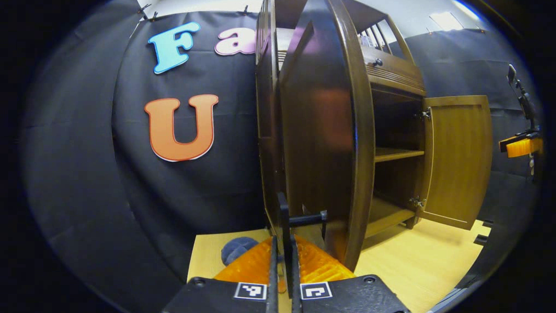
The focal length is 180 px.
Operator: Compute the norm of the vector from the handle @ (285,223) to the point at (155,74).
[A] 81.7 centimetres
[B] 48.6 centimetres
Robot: A
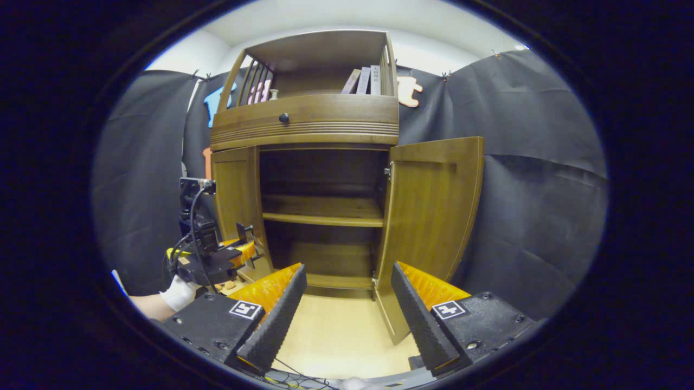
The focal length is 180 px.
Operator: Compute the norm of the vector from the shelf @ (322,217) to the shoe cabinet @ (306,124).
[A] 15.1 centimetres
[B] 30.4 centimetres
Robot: B
